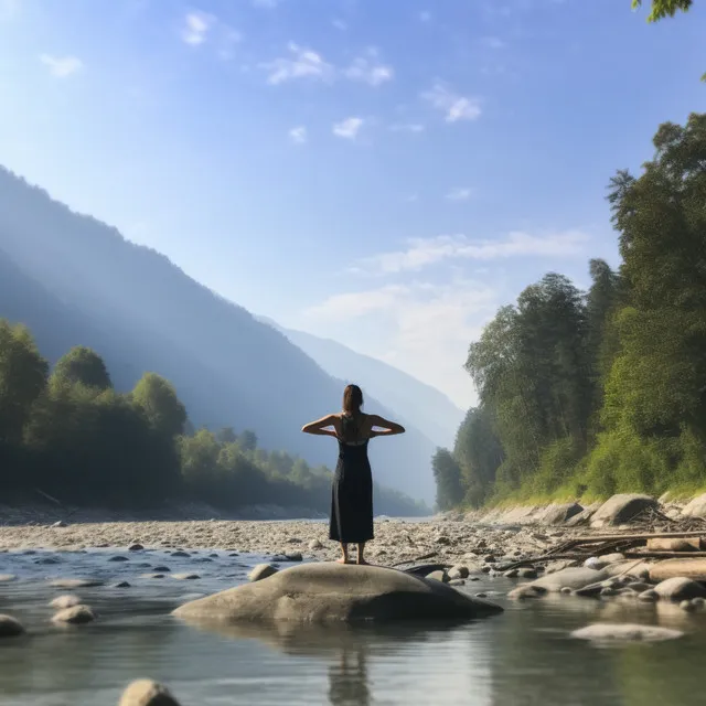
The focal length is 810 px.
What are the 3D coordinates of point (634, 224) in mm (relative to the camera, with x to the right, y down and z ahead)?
(11289, -5148, 32562)

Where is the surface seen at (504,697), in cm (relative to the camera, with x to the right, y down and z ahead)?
(77, 175, 413)

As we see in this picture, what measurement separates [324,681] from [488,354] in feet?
214

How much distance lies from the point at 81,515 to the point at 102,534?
3707cm

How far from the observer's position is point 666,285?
31547mm

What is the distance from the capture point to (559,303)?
6119 centimetres

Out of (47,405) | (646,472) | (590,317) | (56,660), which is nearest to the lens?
(56,660)

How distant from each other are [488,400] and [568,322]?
550 inches

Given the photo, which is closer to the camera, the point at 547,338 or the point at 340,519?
the point at 340,519

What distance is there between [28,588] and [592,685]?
10.1 m

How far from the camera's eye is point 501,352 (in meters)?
68.4

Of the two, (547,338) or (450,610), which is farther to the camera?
(547,338)

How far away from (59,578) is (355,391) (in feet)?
26.2

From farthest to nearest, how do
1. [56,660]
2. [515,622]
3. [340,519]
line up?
[340,519] → [515,622] → [56,660]

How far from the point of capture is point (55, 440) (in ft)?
242

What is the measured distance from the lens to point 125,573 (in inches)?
606

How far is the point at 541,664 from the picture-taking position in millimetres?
5062

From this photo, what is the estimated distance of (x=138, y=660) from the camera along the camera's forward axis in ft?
17.9

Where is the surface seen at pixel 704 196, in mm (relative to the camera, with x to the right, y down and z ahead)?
(13364, -5937, 30922)

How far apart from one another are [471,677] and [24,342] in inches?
2598

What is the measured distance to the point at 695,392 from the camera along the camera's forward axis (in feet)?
102

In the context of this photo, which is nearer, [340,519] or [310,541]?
[340,519]

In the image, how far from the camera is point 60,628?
287 inches
